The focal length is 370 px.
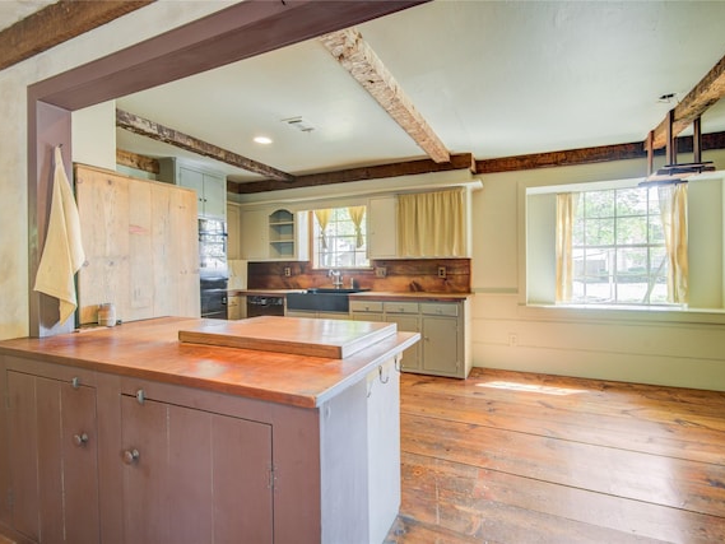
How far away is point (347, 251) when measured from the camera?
202 inches

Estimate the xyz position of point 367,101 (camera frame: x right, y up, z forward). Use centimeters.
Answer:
(4, 126, 270)

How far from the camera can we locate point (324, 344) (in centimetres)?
130

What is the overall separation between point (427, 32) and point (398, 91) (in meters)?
0.53

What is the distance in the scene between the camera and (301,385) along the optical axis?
40.3 inches

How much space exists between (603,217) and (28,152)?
5.12 metres

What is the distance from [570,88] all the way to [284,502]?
9.63 ft

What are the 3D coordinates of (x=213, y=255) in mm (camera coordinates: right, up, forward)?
(-1729, 193, 4244)

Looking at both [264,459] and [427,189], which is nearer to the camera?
[264,459]

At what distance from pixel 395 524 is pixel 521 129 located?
323cm

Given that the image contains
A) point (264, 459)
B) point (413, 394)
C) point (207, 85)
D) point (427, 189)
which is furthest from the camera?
point (427, 189)

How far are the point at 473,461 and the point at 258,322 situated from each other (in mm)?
1632

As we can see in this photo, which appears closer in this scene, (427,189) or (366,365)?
(366,365)

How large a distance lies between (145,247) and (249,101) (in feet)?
4.16

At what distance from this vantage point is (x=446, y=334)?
3921mm

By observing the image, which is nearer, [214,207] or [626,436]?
[626,436]

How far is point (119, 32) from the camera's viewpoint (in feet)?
5.29

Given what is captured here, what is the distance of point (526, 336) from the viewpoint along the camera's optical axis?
4213 millimetres

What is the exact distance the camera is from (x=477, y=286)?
175 inches

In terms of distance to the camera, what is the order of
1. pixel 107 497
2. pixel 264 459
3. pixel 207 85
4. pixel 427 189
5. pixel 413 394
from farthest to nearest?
pixel 427 189 > pixel 413 394 > pixel 207 85 > pixel 107 497 > pixel 264 459

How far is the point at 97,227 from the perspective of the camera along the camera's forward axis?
7.04 ft

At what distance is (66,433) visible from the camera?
1.46m

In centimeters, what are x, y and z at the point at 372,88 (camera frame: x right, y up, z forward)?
(6, 115, 229)
